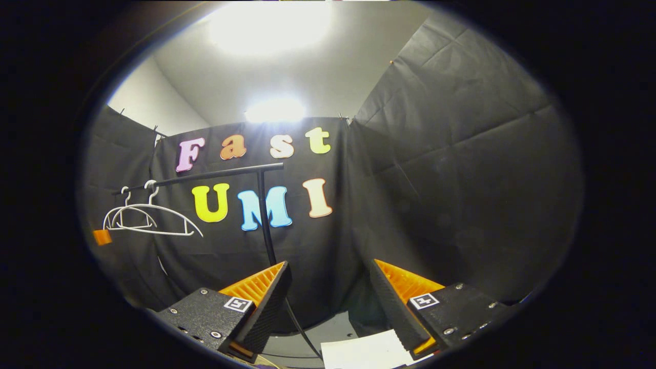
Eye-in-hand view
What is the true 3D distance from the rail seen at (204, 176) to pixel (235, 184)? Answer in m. 0.809 m
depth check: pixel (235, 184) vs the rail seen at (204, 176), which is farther pixel (235, 184)
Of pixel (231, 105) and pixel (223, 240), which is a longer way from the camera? pixel (231, 105)
